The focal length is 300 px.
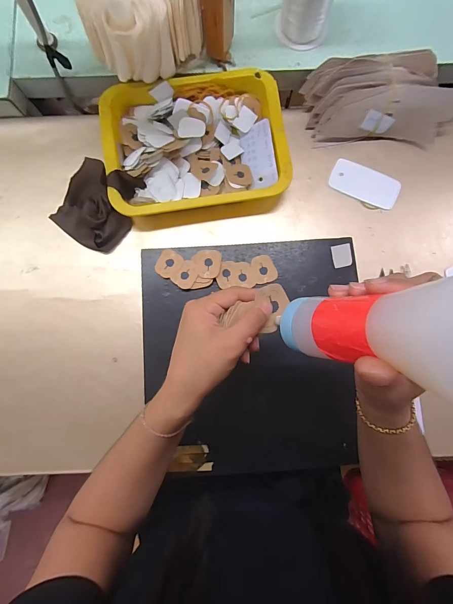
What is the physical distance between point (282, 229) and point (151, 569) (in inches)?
16.02

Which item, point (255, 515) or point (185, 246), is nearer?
point (255, 515)

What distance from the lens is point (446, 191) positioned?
0.457 meters

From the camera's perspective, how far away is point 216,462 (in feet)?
1.290

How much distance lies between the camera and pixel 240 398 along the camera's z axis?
416mm

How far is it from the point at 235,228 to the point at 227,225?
0.013 m

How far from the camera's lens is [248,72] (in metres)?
0.439

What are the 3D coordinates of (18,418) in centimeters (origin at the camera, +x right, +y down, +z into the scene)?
(-28.5, 16.0, 41.5)

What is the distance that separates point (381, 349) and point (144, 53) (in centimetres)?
43.8

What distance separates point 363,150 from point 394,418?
40.1cm

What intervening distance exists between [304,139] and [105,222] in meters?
0.329

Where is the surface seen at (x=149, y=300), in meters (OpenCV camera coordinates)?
(-0.106, -0.002, 0.418)

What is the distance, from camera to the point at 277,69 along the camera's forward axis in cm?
45.0

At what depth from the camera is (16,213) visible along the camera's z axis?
448 millimetres

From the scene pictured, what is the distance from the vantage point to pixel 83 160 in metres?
0.447

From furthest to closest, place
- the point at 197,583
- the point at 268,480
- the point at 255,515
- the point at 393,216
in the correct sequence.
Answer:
the point at 393,216 → the point at 268,480 → the point at 255,515 → the point at 197,583

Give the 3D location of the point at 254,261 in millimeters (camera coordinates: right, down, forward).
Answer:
(38, -56, 421)

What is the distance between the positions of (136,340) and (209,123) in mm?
338

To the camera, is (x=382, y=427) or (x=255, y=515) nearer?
(x=382, y=427)

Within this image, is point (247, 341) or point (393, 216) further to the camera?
point (393, 216)

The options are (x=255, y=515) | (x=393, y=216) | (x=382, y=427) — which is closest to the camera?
(x=382, y=427)

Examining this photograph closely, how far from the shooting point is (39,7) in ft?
1.484

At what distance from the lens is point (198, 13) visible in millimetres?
384
